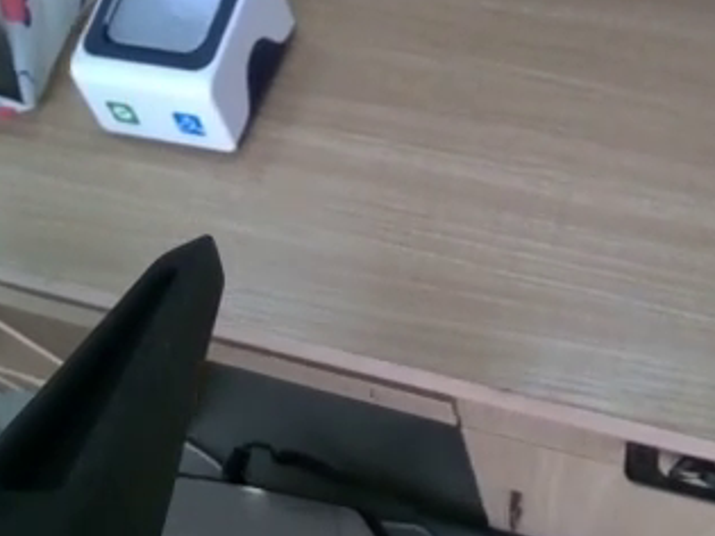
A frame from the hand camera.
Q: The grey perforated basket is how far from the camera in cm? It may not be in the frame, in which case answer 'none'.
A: none
